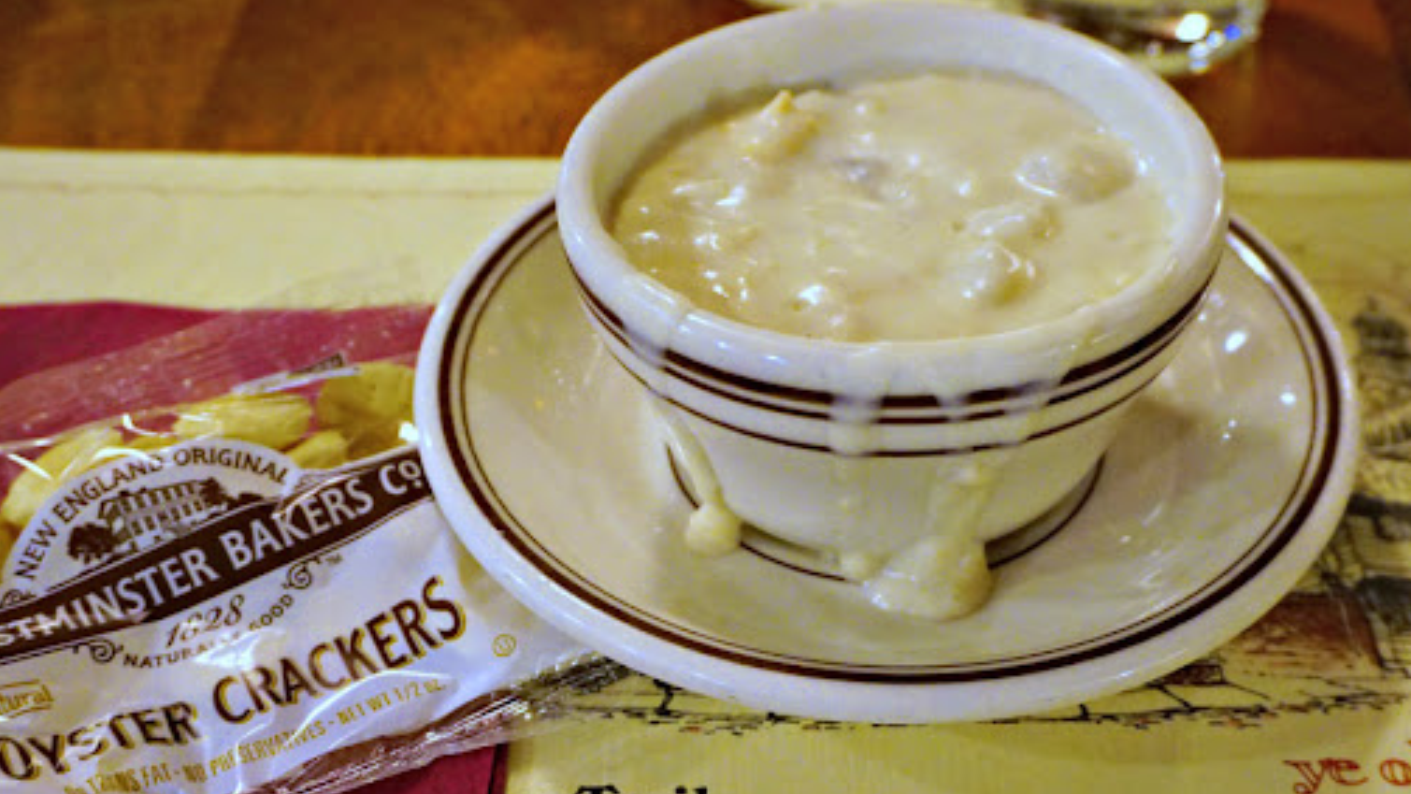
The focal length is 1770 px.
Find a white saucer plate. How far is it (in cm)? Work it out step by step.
Pixel: (820, 641)
Edges: (441, 498), (1333, 523)
Apparent span = √((1333 - 441)² + (523 - 498)²) = 892 px
Real span ≈ 15.0 cm
Distance from the camera = focal length × real span / apparent span = 1770 × 15.0 / 892 = 29.8 cm
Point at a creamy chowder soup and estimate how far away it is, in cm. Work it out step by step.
Pixel: (899, 209)
Edges: (612, 220), (1162, 203)
Apparent span = √((1162 - 612)² + (220 - 203)²) = 550 px
Real span ≈ 8.9 cm
Distance from the camera = focal length × real span / apparent span = 1770 × 8.9 / 550 = 28.6 cm
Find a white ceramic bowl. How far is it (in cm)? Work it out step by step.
Pixel: (890, 385)
Edges: (576, 273), (1193, 307)
Apparent span = √((1193 - 576)² + (307 - 273)²) = 618 px
Real span ≈ 9.4 cm
Distance from the camera = focal length × real span / apparent span = 1770 × 9.4 / 618 = 26.9 cm
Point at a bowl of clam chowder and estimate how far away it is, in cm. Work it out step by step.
Pixel: (887, 276)
Edges: (584, 298), (1218, 253)
Apparent span = √((1218 - 584)² + (298 - 253)²) = 636 px
Real span ≈ 10.1 cm
Distance from the camera = focal length × real span / apparent span = 1770 × 10.1 / 636 = 28.1 cm
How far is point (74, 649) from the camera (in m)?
0.30
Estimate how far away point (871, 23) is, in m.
0.32
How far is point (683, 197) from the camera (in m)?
0.29
